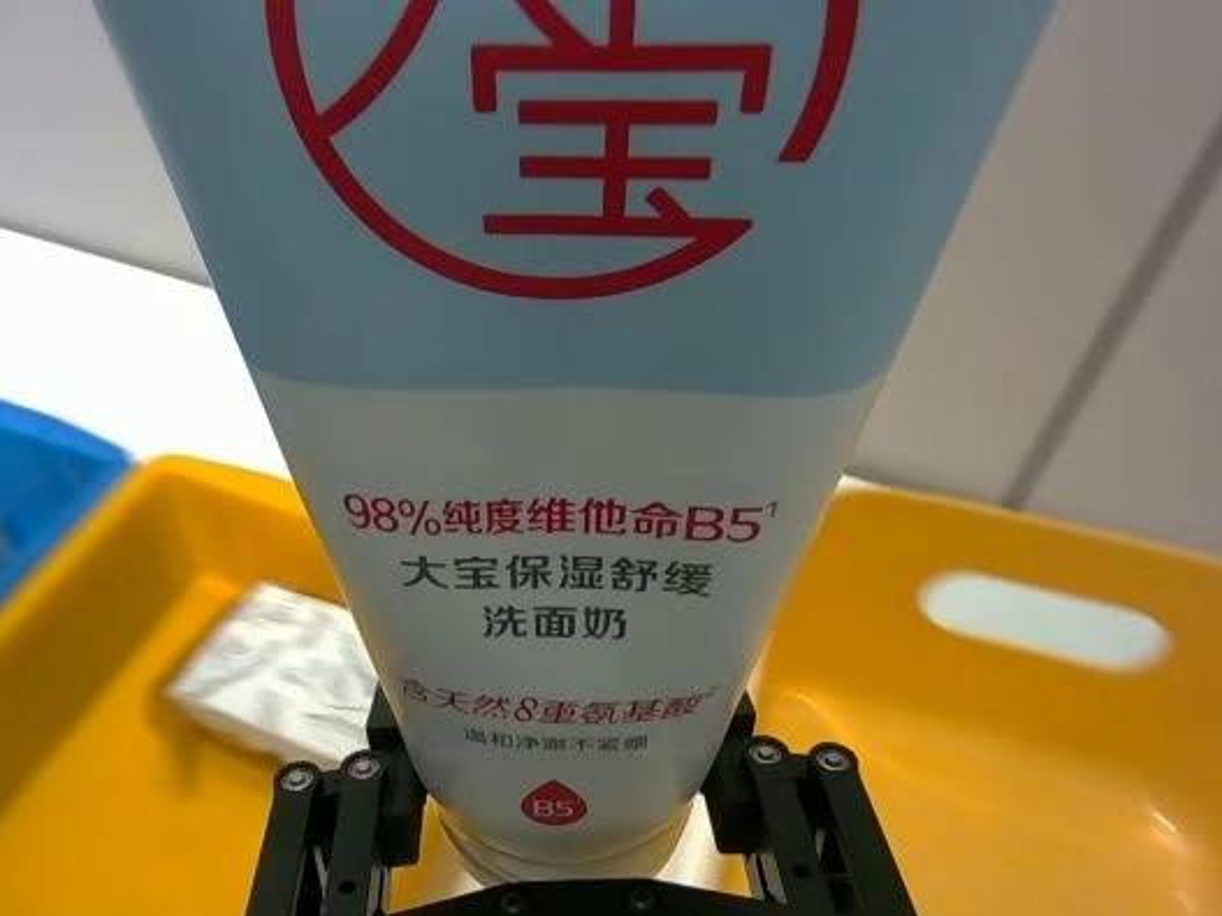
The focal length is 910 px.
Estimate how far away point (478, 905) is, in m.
0.119
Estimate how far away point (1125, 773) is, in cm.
36.4
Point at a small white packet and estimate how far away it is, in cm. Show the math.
Location: (277, 659)
Endpoints: (255, 749), (306, 598)
Span in the image = sqrt((306 - 255)**2 + (749 - 598)**2) = 159 px
True span ~ 6.4 cm
Depth = focal length * true span / span in the image = 910 * 6.4 / 159 = 36.6 cm
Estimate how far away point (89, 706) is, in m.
0.376
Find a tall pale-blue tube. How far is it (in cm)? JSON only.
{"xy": [557, 467], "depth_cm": 8.9}
